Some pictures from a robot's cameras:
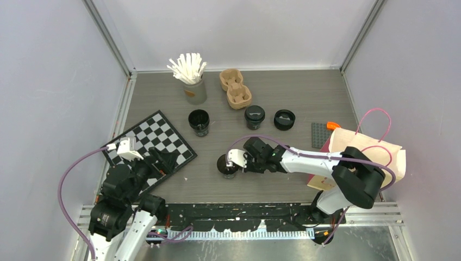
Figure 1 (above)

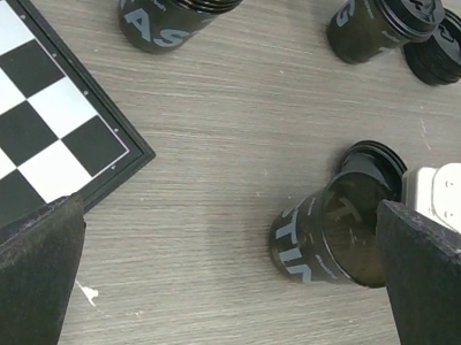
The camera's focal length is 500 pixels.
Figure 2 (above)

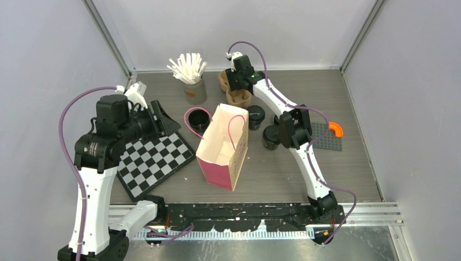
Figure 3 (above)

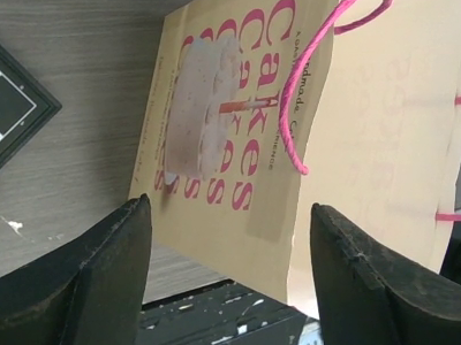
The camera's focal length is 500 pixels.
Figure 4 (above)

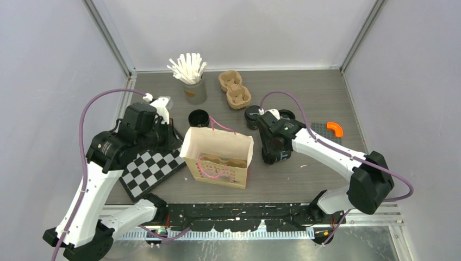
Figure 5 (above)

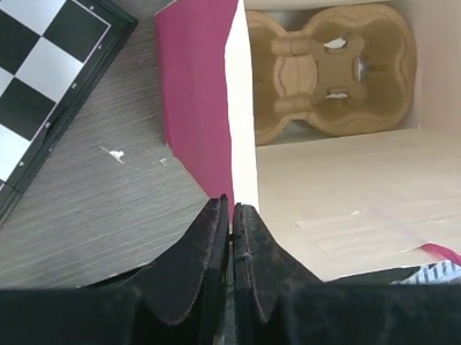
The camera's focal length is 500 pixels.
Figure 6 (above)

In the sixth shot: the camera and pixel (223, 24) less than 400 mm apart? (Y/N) Y.
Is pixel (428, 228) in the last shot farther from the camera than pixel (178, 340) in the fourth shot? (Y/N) N.
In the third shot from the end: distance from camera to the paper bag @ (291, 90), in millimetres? About 250 mm.
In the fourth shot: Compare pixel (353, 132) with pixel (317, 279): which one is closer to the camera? Pixel (317, 279).
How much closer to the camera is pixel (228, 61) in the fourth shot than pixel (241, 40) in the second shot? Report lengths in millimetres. 137 mm.
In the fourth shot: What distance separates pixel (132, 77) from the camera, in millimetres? About 473 mm.
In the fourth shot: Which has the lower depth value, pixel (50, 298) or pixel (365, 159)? Pixel (50, 298).
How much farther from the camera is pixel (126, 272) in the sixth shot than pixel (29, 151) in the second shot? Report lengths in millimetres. 101 mm.
